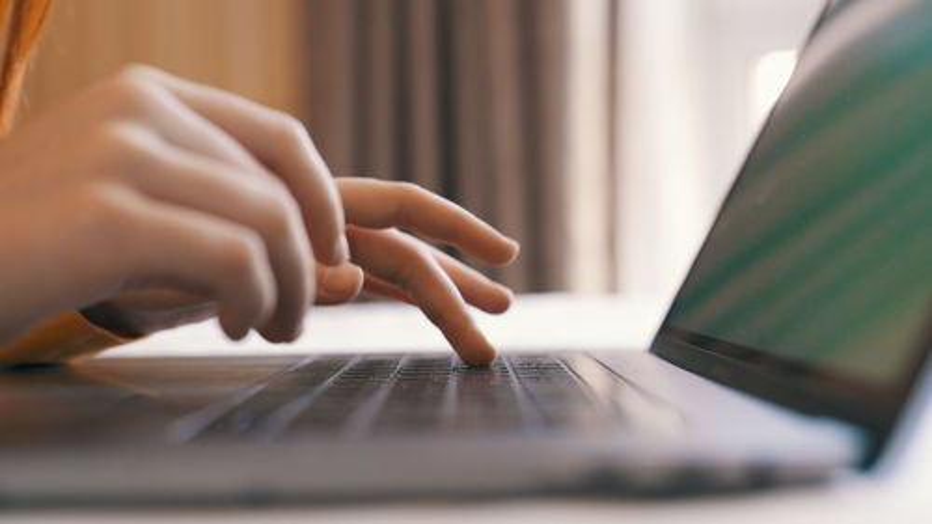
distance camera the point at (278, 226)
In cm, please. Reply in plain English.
Somewhere near 29.1 centimetres.
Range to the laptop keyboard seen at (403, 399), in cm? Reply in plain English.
Around 30.8 centimetres.
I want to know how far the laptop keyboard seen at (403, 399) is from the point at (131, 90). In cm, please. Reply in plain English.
I'd say 9.9 centimetres.
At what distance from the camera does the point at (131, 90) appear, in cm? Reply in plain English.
28.7 centimetres, roughly.
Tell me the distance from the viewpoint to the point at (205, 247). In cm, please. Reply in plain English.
About 27.6 centimetres from the camera.
